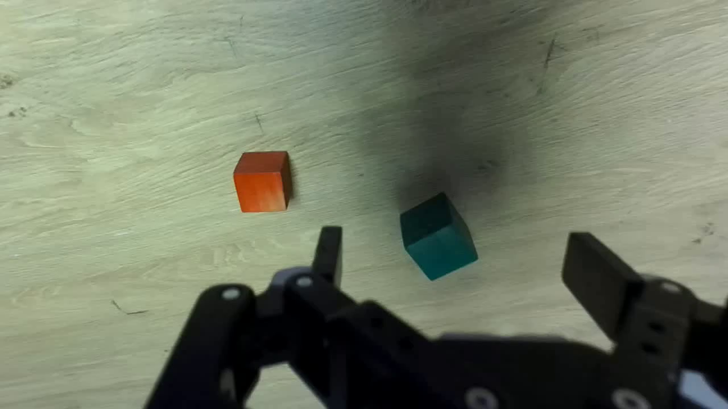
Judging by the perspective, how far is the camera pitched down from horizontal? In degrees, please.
56
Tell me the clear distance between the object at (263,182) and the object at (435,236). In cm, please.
10.4
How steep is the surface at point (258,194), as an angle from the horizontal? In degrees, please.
2
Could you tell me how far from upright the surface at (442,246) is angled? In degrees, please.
84
